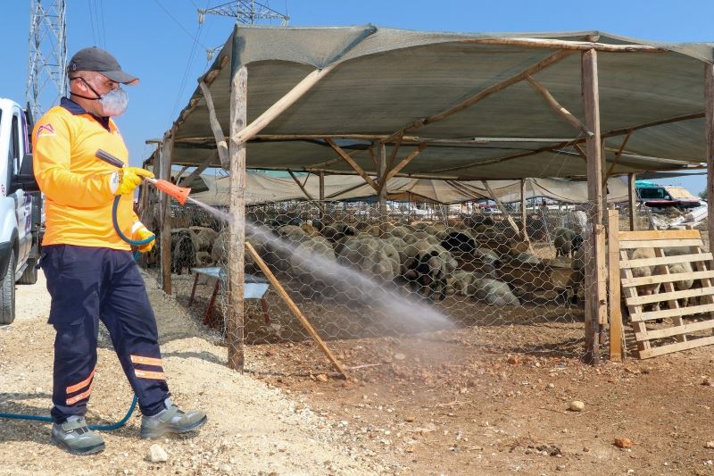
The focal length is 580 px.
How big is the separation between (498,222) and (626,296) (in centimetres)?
1159

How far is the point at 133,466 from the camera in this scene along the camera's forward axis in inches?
112

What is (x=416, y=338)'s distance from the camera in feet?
20.2

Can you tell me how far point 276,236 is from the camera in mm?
10461

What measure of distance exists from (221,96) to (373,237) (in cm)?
387

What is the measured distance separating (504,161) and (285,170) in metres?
5.69

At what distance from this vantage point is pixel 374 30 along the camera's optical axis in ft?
15.9

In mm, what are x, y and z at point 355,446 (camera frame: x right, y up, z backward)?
(-8, -1227, -3434)

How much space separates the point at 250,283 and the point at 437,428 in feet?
10.2

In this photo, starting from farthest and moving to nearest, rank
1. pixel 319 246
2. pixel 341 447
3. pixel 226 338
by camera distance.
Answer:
pixel 319 246
pixel 226 338
pixel 341 447

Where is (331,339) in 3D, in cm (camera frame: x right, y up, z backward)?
(-27, -107, -612)

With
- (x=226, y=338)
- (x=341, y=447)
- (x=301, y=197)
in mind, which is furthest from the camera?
(x=301, y=197)

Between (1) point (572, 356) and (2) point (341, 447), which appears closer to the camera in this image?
(2) point (341, 447)

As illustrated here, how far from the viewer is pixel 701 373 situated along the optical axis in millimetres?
4949

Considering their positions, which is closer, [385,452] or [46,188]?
[46,188]

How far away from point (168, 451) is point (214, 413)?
1.99 ft

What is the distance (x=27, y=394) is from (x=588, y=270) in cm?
464

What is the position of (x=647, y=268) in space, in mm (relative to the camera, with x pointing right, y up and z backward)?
(3176, -332, -6363)

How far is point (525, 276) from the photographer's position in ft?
29.6

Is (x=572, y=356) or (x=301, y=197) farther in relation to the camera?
(x=301, y=197)

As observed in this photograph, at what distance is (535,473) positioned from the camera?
10.3 ft

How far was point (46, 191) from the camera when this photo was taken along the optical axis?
9.23 feet

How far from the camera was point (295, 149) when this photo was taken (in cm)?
1183
